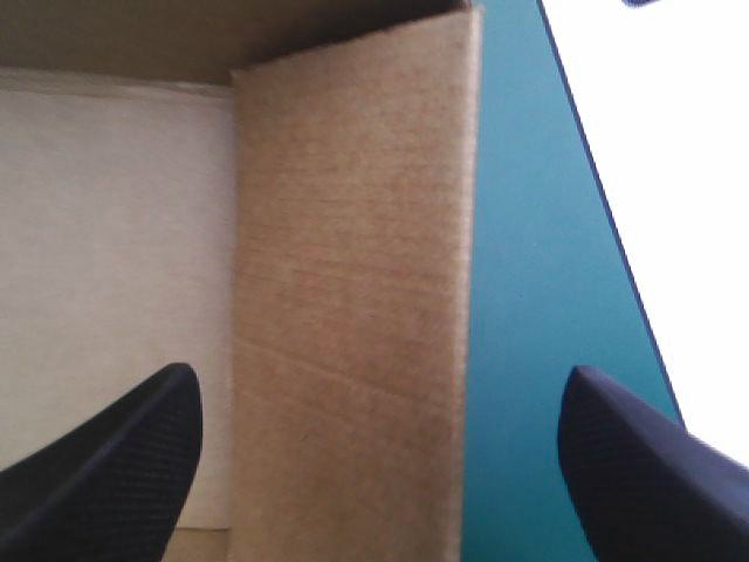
(1) How far must you still advance to be level with the teal-green cover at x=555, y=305? Use centimeters. Answer in JSON.
Solution: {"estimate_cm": 11.3}
(2) Lateral offset direction of the teal-green cover relative to the TCP: left or right? Answer in JSON.
Solution: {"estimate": "right"}
